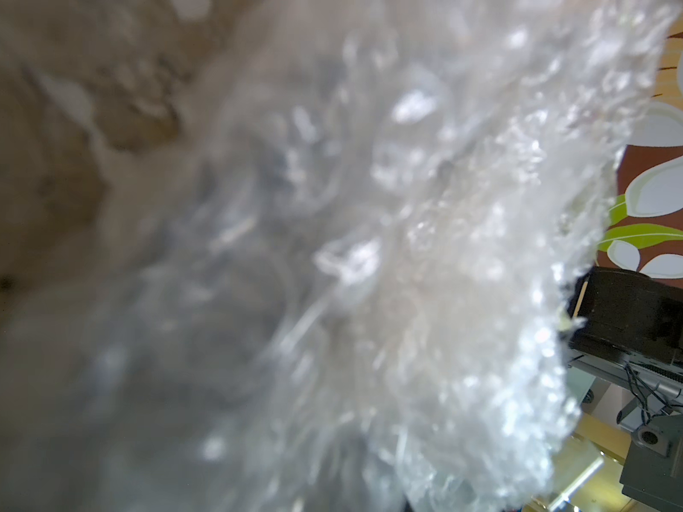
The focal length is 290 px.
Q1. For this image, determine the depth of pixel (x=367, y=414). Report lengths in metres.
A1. Roughly 0.061 metres.

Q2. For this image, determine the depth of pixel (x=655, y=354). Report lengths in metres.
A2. Roughly 0.260 metres.

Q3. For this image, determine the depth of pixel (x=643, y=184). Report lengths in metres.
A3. Roughly 0.484 metres.

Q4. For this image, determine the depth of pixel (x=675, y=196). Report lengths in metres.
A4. Roughly 0.470 metres.

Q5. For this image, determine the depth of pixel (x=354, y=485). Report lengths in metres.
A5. Roughly 0.058 metres.

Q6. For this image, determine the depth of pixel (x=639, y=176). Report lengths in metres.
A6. Roughly 0.484 metres.

